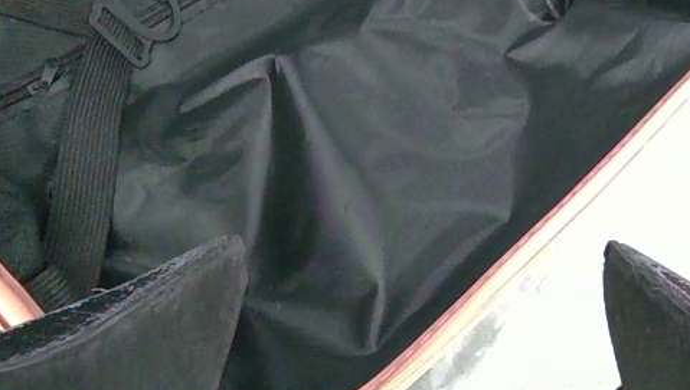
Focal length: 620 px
the spot at pixel x=16, y=333 z distance from camera = 98 millimeters.
distance to the spot at pixel x=476, y=28 minus distance to the spot at pixel x=162, y=364 = 245 millimeters.
Euclidean the spot at pixel x=489, y=0–the spot at pixel x=16, y=333 = 329 millimeters.
more remote of the spot at pixel x=667, y=92 and the spot at pixel x=611, y=315 = The spot at pixel x=667, y=92.
distance camera to the spot at pixel x=670, y=333 = 97 millimeters.
est. distance the spot at pixel x=162, y=364 to the spot at pixel x=476, y=28 = 297 millimeters.
depth reading for the spot at pixel x=489, y=0 = 366 millimeters.
Distance (the spot at pixel x=667, y=92, the spot at pixel x=611, y=315) = 199 millimeters.
